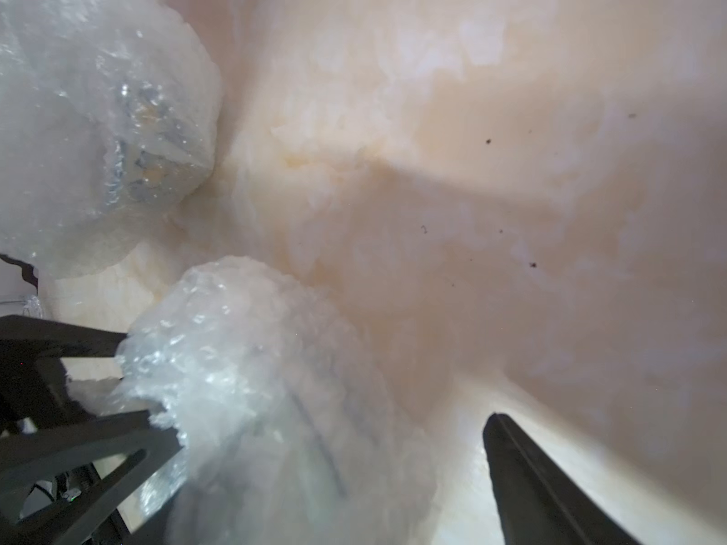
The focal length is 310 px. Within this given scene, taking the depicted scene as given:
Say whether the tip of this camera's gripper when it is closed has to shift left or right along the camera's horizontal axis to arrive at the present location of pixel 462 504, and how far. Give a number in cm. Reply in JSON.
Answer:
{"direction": "right", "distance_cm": 3.5}

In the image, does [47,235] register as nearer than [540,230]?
No

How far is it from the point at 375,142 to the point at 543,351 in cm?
10.6

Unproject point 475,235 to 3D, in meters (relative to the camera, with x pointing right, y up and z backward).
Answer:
(0.044, 0.014, -0.117)

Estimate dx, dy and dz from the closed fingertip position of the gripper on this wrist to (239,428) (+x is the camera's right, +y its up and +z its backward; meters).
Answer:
(-0.045, 0.002, -0.005)

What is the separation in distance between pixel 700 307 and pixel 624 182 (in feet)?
0.13

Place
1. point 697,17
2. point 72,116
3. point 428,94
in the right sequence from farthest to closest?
point 72,116 → point 428,94 → point 697,17

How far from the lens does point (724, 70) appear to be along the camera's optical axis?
3.07 inches

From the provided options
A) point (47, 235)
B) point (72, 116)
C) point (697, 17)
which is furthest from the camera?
point (47, 235)

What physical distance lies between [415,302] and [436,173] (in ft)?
0.17

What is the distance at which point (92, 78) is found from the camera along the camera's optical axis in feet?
0.46

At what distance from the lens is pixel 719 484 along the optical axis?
0.08 m

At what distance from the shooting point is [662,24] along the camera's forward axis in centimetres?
8.4

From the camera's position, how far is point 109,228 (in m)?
0.18

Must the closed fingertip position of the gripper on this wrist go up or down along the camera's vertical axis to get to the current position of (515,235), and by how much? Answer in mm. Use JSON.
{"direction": "up", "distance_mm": 61}

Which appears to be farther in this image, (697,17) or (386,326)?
(386,326)

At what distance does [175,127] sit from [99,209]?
0.06 meters

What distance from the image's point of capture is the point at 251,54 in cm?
18.5

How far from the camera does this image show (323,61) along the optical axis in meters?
0.15

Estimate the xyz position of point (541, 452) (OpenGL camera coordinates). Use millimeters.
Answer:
(44, -41, -74)

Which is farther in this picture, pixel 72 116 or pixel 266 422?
pixel 72 116

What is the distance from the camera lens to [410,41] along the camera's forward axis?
0.422 ft

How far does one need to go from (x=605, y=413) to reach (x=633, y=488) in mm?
22

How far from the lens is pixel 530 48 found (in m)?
0.10

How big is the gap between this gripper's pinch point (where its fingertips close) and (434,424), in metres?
0.04

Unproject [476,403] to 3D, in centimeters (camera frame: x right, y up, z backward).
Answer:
(4.5, -4.8, -12.0)

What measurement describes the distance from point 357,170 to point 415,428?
0.372ft
